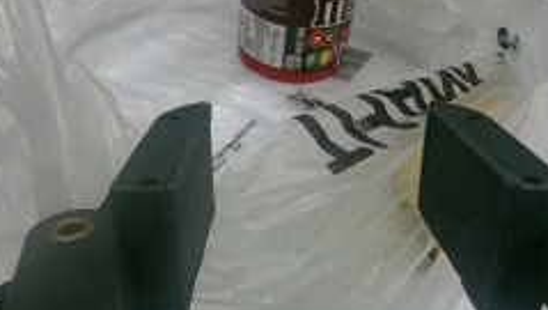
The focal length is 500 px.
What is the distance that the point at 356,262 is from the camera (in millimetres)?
139

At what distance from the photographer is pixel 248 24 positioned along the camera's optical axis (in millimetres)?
267

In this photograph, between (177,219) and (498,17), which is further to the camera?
(498,17)

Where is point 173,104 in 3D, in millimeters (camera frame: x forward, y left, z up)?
(257, 52, 26)

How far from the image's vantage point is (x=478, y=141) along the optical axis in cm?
8.9

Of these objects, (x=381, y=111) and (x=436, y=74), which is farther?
(x=436, y=74)

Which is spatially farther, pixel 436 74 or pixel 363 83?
pixel 363 83

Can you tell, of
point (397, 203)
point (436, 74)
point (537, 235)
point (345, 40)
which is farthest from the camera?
point (345, 40)

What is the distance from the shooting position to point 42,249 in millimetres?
71

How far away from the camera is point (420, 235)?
16.1 centimetres

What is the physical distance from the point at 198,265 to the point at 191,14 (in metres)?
0.260

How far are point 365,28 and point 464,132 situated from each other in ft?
0.772

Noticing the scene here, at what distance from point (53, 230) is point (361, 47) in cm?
26.4

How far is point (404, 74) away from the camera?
0.296m

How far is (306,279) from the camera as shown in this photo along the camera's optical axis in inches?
5.06

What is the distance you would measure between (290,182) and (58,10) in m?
0.209

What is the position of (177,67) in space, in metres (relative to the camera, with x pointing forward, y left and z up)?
(0.282, 0.054, 0.049)

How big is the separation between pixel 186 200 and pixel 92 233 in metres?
0.017

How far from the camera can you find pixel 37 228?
0.248 feet

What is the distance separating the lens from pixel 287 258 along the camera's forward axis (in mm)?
128

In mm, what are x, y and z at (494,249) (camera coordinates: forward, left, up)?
(81, -36, -15)

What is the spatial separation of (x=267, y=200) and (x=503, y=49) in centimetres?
21.1

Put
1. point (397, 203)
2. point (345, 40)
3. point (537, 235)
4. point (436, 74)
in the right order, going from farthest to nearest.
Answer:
1. point (345, 40)
2. point (436, 74)
3. point (397, 203)
4. point (537, 235)
